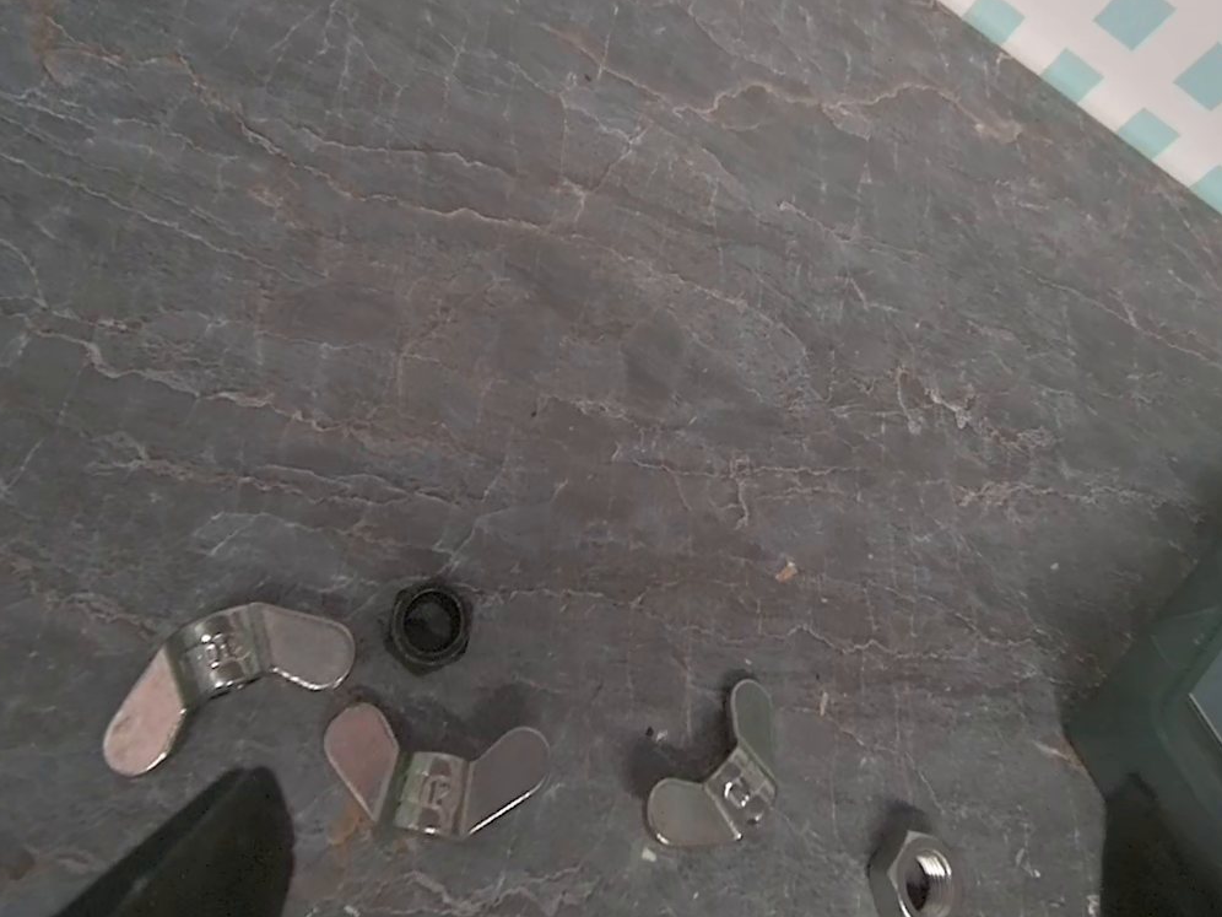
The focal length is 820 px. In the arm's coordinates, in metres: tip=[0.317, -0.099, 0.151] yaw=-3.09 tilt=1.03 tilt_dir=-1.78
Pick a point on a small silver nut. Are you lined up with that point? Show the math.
Small silver nut: pixel (917, 882)
Spot straight below the gripper: (461, 840)
Gap right in the picture ≈ 0.139 m
Gap up in the picture ≈ -0.011 m
Picture right, in the arm's axes = (cos(yaw), sin(yaw)) = (cos(-3.09), sin(-3.09)) = (-0.999, -0.052)
Picture up, in the arm's axes = (-sin(yaw), cos(yaw)) = (0.052, -0.999)
Move = gap right * picture right + gap up * picture up = 0.139 * (-0.999, -0.052) + (-0.011) * (0.052, -0.999) = (-0.139, 0.004) m
Target = tip + move = (0.317, -0.099) + (-0.139, 0.004) = (0.178, -0.095) m
Distance to move = sqrt((-0.139)^2 + 0.004^2) = 0.139 m
Lined up (within 0.02 m)? 0.139 >= 0.02, so no
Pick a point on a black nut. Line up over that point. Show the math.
Black nut: pixel (434, 610)
Spot straight below the gripper: (461, 840)
Gap right in the picture ≈ -0.011 m
Gap up in the picture ≈ 0.052 m
Picture right, in the arm's axes = (cos(yaw), sin(yaw)) = (cos(-3.09), sin(-3.09)) = (-0.999, -0.052)
Picture up, in the arm's axes = (-sin(yaw), cos(yaw)) = (0.052, -0.999)
Move = gap right * picture right + gap up * picture up = -0.011 * (-0.999, -0.052) + 0.052 * (0.052, -0.999) = (0.014, -0.051) m
Target = tip + move = (0.317, -0.099) + (0.014, -0.051) = (0.331, -0.150) m
Distance to move = sqrt(0.014^2 + (-0.051)^2) = 0.053 m
Already lined up (within 0.02 m)? 0.053 >= 0.02, so no
